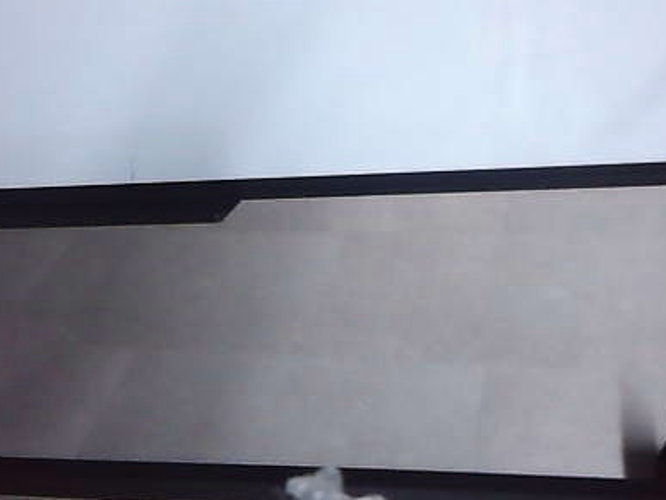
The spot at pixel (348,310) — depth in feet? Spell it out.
five feet
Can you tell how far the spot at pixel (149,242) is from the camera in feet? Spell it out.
five feet
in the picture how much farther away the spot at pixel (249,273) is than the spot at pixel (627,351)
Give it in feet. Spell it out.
one foot
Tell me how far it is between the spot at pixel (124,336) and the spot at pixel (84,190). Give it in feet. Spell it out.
three feet
